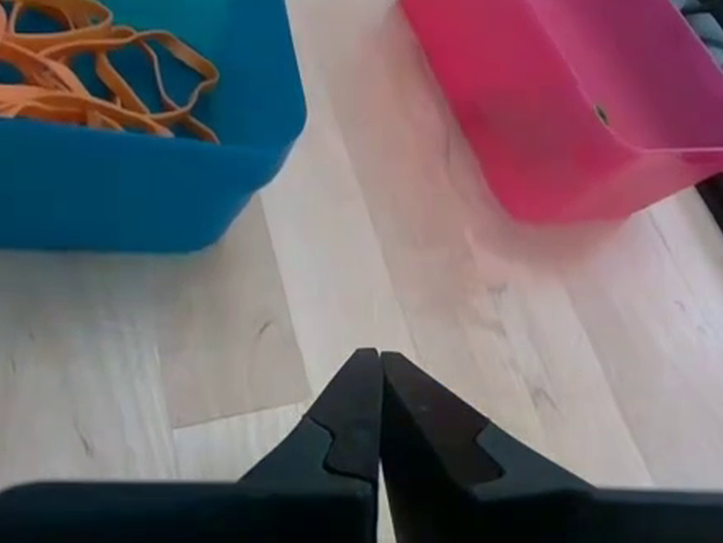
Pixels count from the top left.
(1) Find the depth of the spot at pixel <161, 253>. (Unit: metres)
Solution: approximately 0.180 metres
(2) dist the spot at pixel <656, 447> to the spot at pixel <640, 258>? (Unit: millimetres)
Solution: approximately 105 millimetres
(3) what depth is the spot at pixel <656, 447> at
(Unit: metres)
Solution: approximately 0.237 metres
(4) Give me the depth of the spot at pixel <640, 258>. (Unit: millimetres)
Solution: approximately 296 millimetres
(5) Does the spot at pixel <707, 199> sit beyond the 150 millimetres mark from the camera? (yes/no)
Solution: yes
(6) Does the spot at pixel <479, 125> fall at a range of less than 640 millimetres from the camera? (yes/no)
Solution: yes
